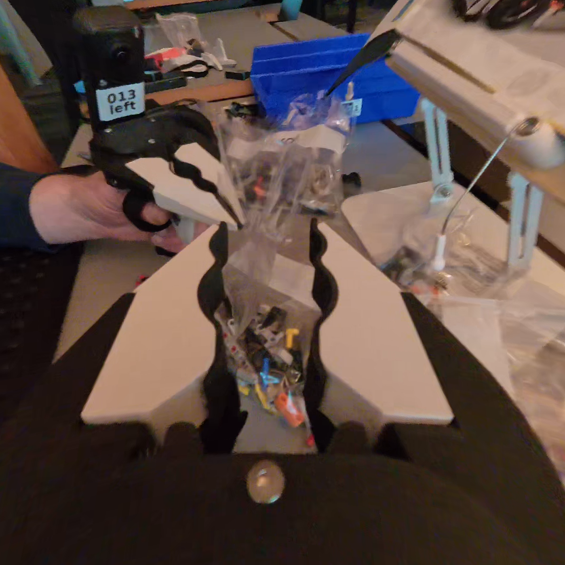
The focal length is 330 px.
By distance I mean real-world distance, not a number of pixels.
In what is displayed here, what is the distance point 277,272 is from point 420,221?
180 mm

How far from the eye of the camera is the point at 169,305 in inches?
3.42

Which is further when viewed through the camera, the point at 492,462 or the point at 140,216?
the point at 140,216

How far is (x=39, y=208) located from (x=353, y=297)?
373 millimetres

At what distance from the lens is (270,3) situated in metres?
1.58

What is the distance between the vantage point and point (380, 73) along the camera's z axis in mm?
518

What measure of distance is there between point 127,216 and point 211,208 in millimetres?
86

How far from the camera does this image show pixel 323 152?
0.42 meters

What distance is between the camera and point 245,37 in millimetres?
1010

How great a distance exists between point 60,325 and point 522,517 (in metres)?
0.36

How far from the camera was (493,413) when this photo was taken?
0.07 meters

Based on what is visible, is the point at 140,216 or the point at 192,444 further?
the point at 140,216

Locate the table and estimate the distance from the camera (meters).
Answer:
[104,270], 0.365 meters

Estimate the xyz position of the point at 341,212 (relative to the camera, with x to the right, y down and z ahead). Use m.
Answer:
(0.074, -0.092, 0.413)

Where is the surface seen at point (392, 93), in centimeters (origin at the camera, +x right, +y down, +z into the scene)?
(19.2, -33.6, 55.5)

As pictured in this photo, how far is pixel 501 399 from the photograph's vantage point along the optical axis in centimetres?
7.0

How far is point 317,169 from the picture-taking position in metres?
0.41
